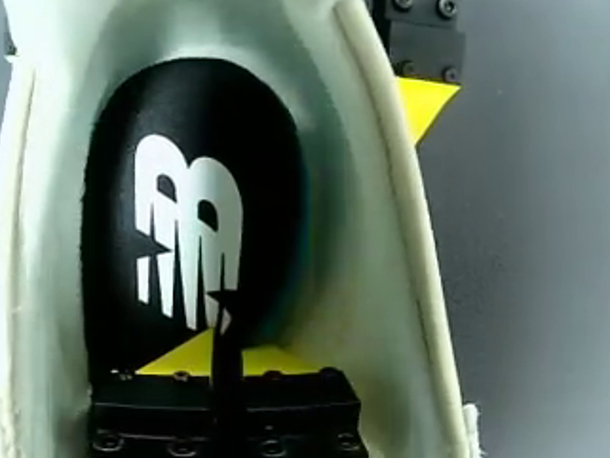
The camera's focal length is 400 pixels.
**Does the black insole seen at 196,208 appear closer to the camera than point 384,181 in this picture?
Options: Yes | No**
No

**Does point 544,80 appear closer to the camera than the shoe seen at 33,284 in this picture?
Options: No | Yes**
No

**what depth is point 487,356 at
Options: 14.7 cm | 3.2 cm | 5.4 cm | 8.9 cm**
14.7 cm

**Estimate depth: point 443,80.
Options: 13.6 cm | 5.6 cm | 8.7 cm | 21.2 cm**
8.7 cm

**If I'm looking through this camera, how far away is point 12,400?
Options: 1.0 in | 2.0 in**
2.0 in

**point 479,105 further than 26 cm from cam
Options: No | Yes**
No

